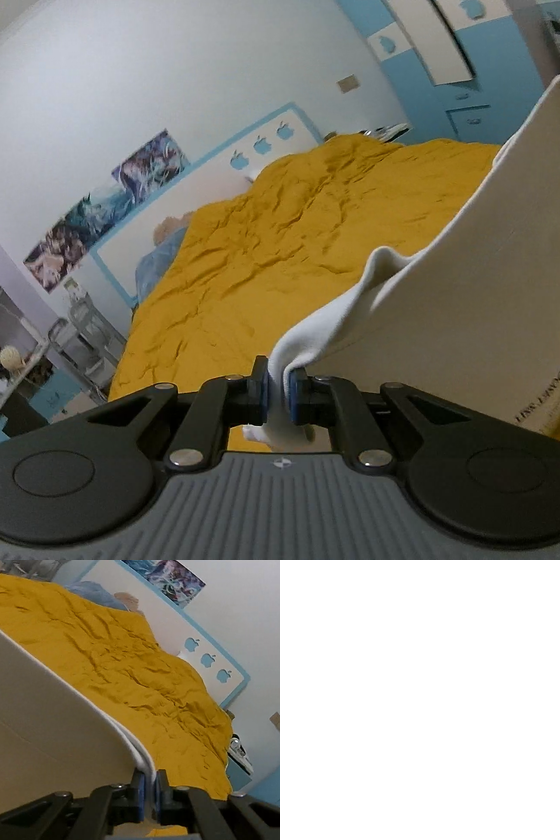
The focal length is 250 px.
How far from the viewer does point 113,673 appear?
3.906 feet

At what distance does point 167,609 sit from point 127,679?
37.18 inches

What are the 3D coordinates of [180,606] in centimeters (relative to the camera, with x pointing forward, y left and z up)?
(188.7, -30.6, 73.7)

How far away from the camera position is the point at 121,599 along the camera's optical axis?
183.3cm

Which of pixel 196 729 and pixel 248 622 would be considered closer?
pixel 196 729

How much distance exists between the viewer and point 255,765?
1969 mm

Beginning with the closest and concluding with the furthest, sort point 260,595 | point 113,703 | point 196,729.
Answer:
1. point 113,703
2. point 196,729
3. point 260,595

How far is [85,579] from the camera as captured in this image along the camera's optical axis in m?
1.968

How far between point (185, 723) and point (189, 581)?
1.191 m

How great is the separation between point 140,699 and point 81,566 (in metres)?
1.577

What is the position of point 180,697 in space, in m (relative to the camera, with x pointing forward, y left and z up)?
(1.395, -0.224, 0.014)

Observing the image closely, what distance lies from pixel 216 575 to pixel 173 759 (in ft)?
5.119

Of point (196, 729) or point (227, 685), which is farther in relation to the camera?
point (227, 685)

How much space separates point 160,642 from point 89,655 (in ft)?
2.981

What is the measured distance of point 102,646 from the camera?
1.363 m

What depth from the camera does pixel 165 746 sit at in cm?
93.7

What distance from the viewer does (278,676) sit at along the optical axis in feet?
5.899

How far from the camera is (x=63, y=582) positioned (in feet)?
6.734

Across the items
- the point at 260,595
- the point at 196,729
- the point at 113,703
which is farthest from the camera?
the point at 260,595

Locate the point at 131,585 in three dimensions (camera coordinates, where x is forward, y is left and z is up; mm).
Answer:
(1912, 79, 929)

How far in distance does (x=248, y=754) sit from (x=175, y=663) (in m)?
1.052

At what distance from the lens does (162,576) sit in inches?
73.77

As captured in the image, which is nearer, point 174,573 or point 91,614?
point 91,614
